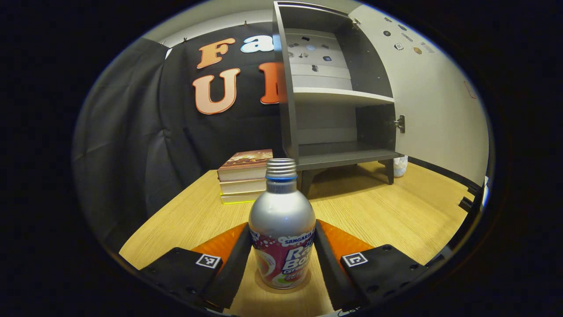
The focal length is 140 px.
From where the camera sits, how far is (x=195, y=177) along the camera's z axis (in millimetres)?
816

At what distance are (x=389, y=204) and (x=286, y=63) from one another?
0.515m

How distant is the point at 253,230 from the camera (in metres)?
0.104

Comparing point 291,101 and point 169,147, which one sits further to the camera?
point 169,147

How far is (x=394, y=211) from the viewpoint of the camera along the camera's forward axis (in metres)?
0.263

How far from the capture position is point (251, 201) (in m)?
0.420

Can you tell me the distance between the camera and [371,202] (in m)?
0.332

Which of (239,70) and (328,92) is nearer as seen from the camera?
(328,92)

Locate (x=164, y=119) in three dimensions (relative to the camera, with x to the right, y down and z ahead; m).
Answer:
(-0.729, -0.296, 0.625)

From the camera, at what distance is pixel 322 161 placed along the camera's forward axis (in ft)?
1.137

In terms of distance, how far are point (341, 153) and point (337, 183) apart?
0.144 meters

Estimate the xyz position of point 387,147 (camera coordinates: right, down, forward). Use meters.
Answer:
(0.382, -0.053, 0.395)

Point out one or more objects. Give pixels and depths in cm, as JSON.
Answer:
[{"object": "table", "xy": [387, 211], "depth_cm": 27.4}, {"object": "bottle", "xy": [282, 233], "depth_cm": 9.2}, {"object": "cabinet", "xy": [334, 92], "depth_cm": 29.1}]

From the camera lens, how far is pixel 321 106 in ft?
1.790

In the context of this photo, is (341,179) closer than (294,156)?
No

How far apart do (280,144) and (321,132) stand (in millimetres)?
254

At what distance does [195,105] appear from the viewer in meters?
0.689

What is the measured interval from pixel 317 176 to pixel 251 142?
41.9 centimetres
